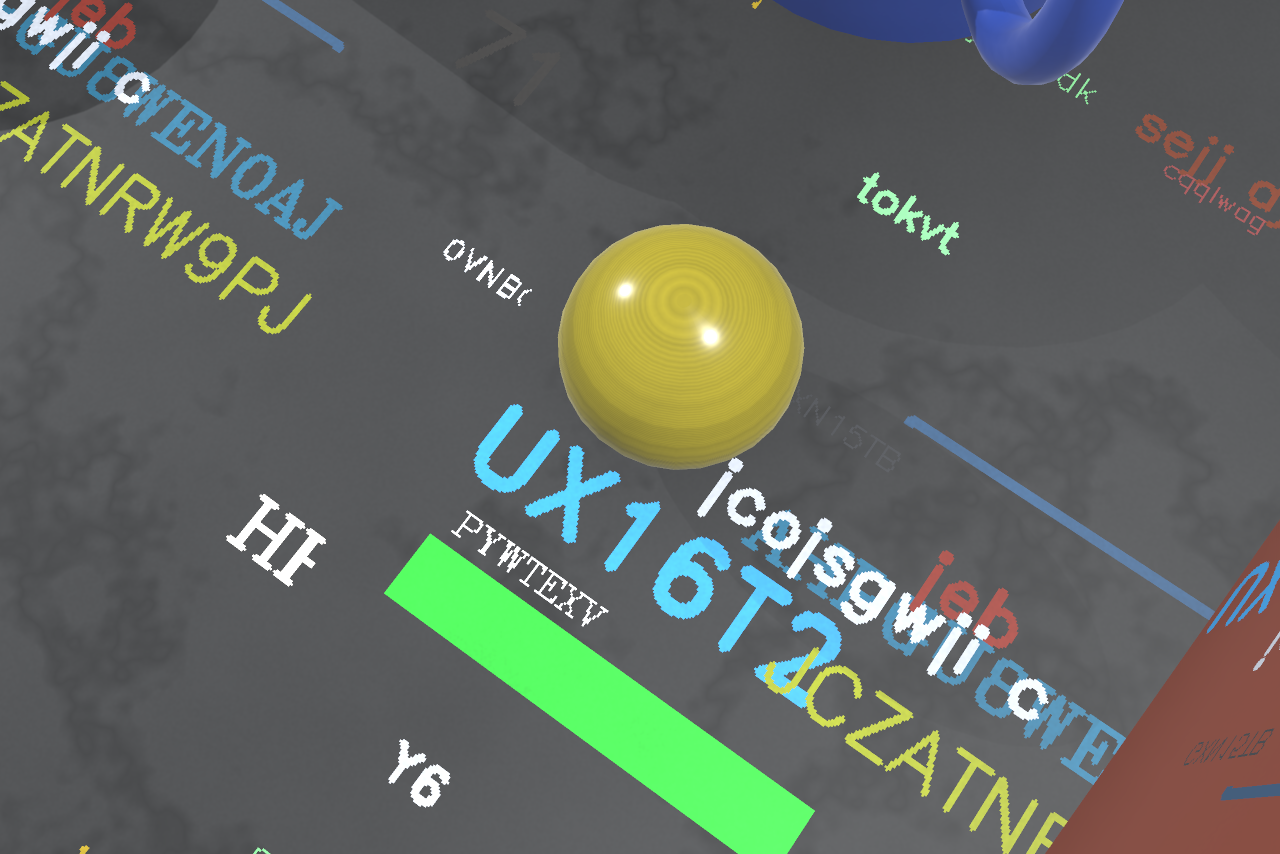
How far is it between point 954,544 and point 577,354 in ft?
0.243

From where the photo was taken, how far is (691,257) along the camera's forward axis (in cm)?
20.9

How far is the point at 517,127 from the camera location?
258 millimetres

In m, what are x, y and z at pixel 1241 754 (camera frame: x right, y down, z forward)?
(0.074, 0.040, 0.170)

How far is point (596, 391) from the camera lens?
0.211 m

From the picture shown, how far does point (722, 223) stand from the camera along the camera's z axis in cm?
25.2

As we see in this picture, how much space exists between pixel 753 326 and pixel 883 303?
4.9 centimetres

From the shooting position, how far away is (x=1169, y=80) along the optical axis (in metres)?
0.261

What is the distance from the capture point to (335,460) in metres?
0.239

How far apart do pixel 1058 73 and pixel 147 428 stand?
162 mm

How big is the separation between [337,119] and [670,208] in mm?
65

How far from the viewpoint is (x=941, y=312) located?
0.811ft

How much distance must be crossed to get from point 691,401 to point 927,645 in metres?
0.062

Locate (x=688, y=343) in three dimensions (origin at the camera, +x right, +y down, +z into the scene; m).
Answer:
(0.007, -0.012, 0.204)

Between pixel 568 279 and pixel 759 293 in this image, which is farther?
pixel 568 279

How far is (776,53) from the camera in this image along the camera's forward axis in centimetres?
26.3

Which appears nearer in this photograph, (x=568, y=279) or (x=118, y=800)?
(x=118, y=800)

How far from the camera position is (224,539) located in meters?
0.235

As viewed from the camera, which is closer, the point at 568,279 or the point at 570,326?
the point at 570,326

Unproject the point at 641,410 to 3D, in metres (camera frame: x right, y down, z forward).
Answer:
(0.000, -0.002, 0.208)

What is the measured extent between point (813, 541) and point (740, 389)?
4.0 cm
